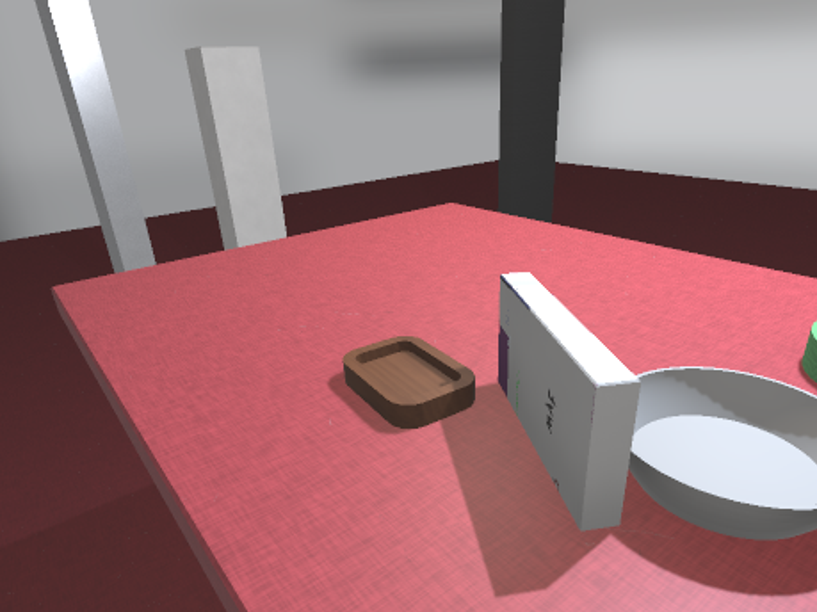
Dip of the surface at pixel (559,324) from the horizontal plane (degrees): 1
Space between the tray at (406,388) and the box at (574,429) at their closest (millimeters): 19
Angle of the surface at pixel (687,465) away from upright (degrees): 90
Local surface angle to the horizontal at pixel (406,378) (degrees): 0
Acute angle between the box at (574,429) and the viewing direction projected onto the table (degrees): 6
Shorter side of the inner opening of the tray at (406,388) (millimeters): 43
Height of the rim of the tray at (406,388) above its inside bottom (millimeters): 8
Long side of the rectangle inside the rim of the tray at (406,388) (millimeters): 68
